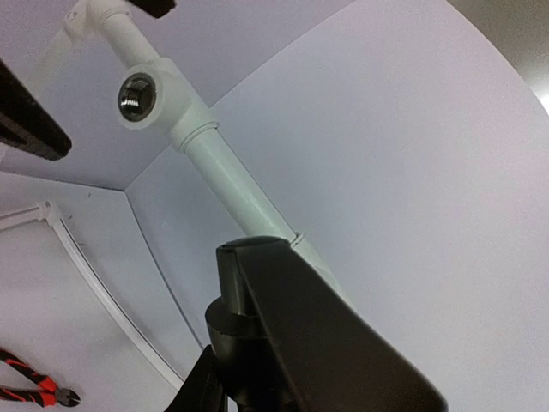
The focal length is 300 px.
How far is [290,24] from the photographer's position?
1.786 feet

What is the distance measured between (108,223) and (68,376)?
1.164 feet

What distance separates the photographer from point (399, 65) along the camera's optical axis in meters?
0.52

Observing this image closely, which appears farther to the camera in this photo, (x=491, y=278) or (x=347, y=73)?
(x=347, y=73)

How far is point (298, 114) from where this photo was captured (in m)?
0.58

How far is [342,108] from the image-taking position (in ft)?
1.81

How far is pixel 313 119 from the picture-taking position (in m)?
0.57

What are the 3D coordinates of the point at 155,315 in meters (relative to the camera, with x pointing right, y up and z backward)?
(-0.229, -0.222, -0.544)

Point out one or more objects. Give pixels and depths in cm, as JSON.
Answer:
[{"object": "faucet", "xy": [229, 292], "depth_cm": 7.0}]

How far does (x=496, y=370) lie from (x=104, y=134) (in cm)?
93.1

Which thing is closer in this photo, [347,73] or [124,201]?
[347,73]

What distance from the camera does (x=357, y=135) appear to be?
1.769 feet

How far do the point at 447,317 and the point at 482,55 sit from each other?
54.2 centimetres

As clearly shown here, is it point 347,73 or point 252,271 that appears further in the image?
point 347,73

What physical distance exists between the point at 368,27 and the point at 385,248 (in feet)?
1.54

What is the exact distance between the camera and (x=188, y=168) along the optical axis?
659 mm

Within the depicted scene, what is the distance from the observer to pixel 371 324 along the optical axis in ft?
1.67

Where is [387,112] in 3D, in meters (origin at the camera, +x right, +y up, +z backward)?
(0.231, 0.183, -0.521)
